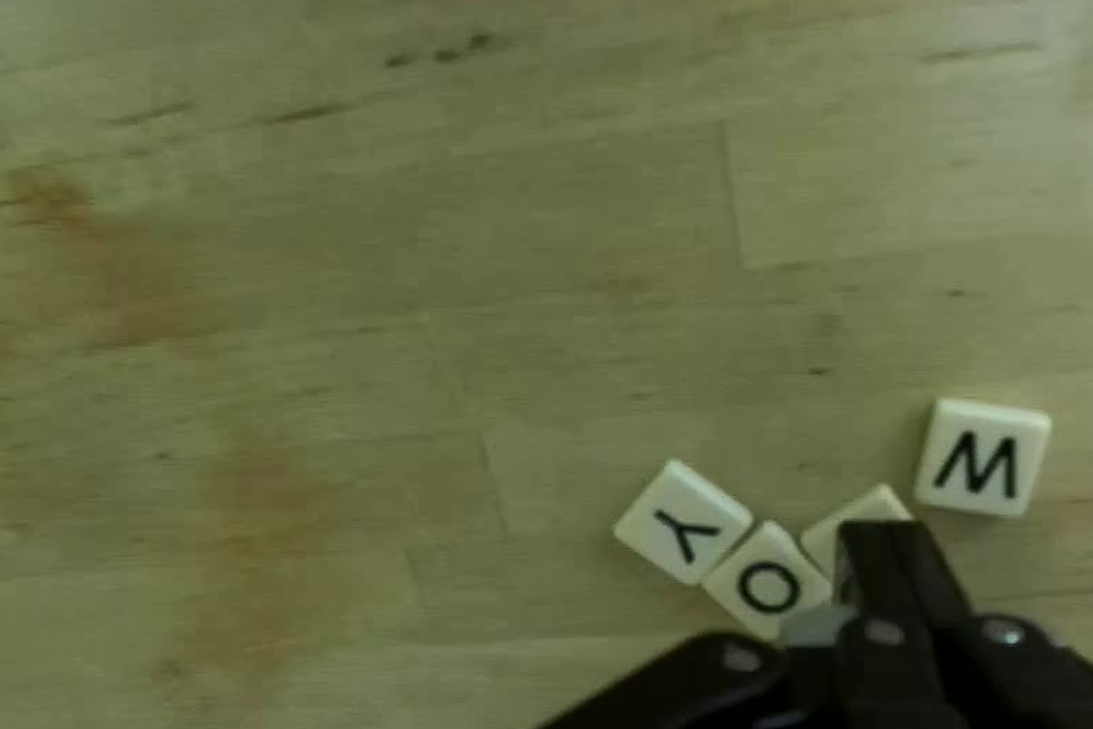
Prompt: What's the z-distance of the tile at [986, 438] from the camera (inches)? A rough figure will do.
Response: approximately 7 in

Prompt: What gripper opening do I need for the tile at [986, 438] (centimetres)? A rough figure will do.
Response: approximately 2 cm

